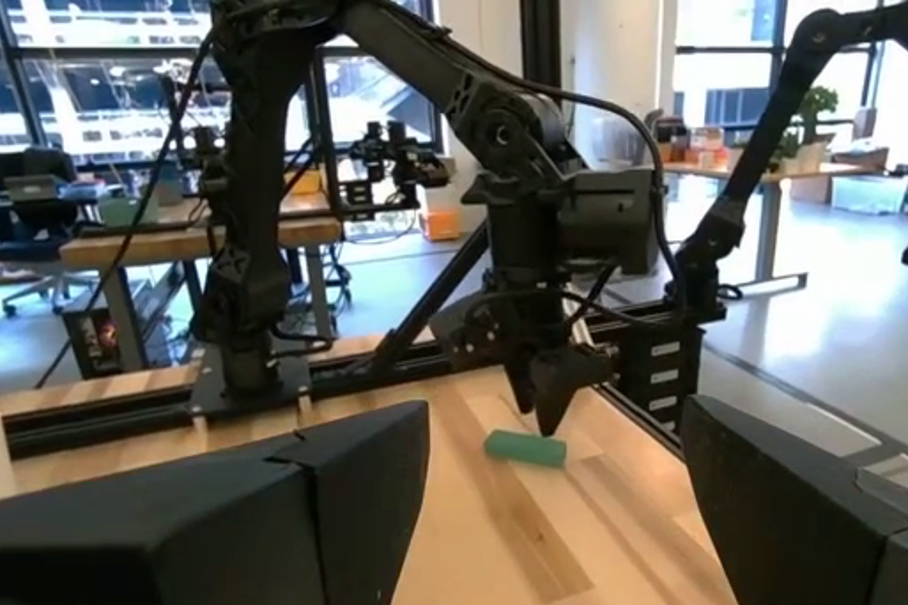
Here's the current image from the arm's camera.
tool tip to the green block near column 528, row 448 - 43.2 centimetres
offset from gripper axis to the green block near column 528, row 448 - right: 1.3 centimetres, down: 23.4 centimetres
